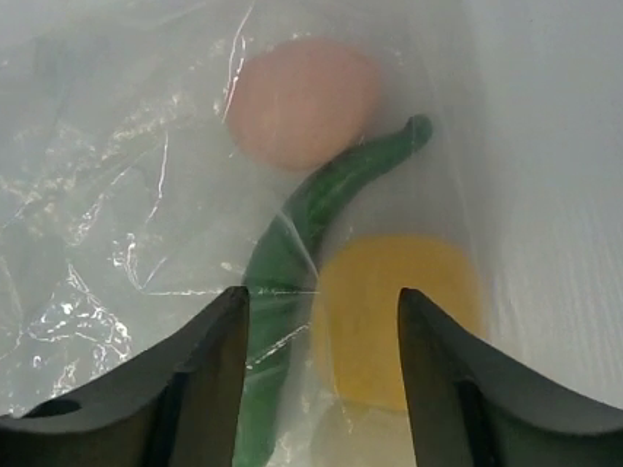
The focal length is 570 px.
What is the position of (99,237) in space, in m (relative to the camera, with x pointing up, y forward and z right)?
(-0.002, 0.261, -0.096)

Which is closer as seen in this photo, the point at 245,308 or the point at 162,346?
the point at 162,346

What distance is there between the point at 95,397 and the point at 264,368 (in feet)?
0.512

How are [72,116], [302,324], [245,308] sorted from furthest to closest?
[72,116] > [302,324] > [245,308]

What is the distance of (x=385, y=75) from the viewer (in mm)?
232

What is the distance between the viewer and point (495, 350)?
100mm

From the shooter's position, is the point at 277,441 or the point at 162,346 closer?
the point at 162,346

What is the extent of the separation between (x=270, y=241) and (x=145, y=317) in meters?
0.069

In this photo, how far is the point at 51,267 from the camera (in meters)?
0.266

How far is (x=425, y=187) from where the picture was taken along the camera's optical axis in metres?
0.230

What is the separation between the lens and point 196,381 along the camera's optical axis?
0.093 m

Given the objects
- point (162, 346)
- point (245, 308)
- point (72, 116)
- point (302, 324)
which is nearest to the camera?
point (162, 346)

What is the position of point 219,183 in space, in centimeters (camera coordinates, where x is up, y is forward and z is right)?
(2.2, 24.8, -4.0)

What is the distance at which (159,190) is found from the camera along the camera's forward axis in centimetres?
25.4

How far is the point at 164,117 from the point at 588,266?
0.187 meters

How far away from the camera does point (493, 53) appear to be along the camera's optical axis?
22.3 centimetres

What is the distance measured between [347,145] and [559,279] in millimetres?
100

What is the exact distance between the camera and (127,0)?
9.98 inches

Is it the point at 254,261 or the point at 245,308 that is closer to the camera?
the point at 245,308

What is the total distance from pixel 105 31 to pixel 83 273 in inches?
4.31

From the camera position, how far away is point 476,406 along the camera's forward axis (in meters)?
0.077

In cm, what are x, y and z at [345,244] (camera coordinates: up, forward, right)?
(-0.4, 23.4, 1.4)

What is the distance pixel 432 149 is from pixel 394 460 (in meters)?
0.124
